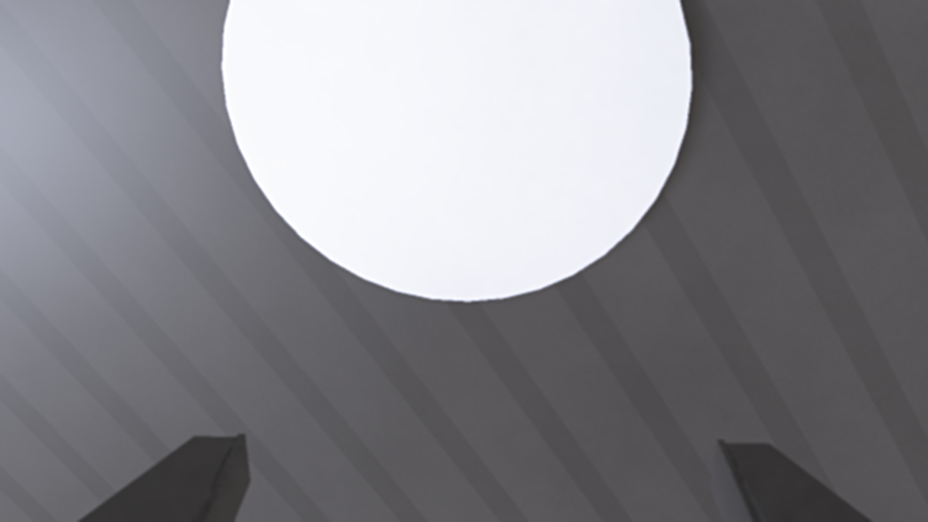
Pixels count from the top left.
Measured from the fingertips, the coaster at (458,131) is 10.0 centimetres away.
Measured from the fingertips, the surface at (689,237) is 11.1 centimetres away.
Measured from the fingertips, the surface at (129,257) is 14.6 centimetres away.
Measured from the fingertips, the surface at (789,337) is 12.9 centimetres away.
